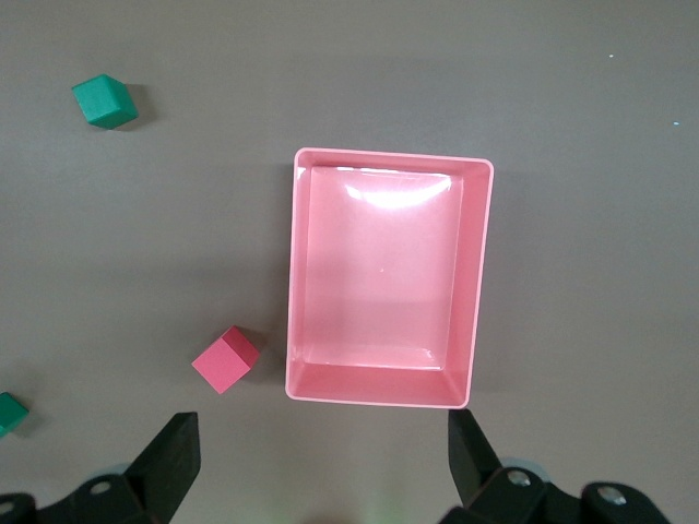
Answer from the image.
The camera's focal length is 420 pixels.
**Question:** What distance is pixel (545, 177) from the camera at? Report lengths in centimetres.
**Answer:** 60.1 centimetres

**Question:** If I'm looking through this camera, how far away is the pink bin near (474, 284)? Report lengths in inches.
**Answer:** 21.5 inches

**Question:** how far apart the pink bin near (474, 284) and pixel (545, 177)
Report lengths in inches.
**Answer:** 7.8 inches

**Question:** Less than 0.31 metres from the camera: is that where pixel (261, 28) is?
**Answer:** no

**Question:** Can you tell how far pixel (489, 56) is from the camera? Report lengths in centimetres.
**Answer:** 57.7 centimetres

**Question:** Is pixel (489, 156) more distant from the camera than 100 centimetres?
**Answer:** no

